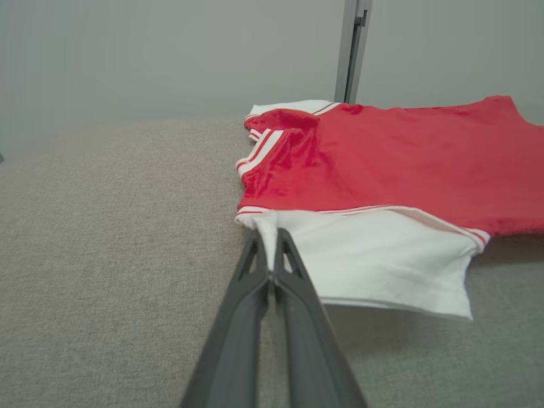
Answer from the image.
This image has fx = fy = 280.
Of the point at (33, 271) and the white sleeve @ (368, 261), the lower depth value goes to the white sleeve @ (368, 261).
The distance from the camera to the point at (183, 249) comes out to 8 in.
Of the point at (40, 37) and the point at (528, 30), the one farther from the camera is the point at (528, 30).
